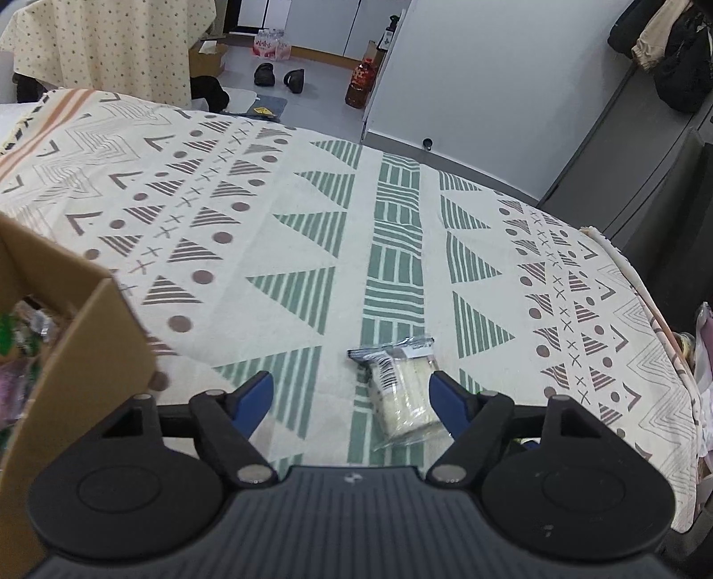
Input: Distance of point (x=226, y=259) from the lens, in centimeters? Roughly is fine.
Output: Maybe 26 centimeters.
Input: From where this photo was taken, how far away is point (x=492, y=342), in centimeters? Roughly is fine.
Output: Close to 29 centimeters.
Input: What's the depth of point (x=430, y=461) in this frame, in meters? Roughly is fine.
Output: 0.21 meters from the camera.
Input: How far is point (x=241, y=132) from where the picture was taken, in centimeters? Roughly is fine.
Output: Approximately 39 centimeters.
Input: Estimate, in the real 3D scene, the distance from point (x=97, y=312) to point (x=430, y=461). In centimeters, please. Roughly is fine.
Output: The distance is about 22 centimeters.
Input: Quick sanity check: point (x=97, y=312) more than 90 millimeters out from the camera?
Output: Yes
